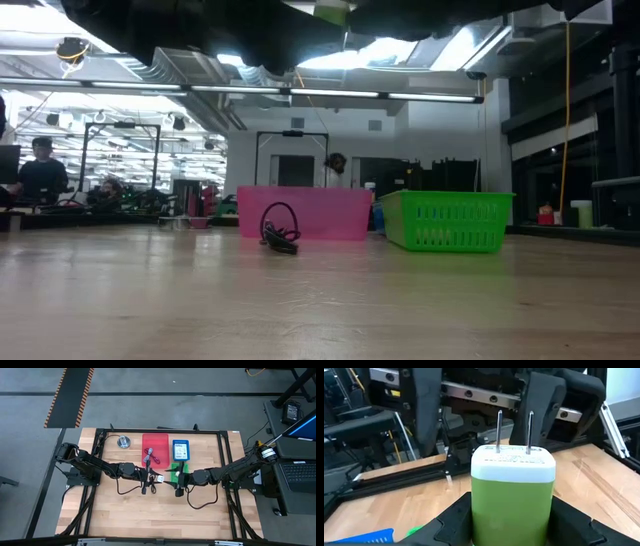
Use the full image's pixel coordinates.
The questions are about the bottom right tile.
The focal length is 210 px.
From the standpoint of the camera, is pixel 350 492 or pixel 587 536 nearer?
pixel 587 536

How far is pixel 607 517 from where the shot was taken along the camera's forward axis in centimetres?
33.2

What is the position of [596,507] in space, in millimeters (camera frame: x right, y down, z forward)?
(201, 89, 357)

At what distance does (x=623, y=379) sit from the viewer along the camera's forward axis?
2939mm

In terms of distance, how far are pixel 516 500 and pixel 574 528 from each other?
2.1 cm

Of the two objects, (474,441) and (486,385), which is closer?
(486,385)

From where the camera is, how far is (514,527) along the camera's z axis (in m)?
0.079

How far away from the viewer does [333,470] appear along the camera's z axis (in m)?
3.549

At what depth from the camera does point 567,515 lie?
0.074 m

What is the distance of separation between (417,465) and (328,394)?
0.529 metres

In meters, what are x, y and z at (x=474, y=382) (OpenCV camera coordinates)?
(-0.006, -0.058, 0.167)

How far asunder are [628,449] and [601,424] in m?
0.132

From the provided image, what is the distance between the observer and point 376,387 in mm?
163

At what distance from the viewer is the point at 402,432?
2.829 feet

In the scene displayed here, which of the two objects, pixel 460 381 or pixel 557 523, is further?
pixel 460 381

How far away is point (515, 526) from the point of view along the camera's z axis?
7.9 centimetres

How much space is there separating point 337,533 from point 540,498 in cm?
53.8
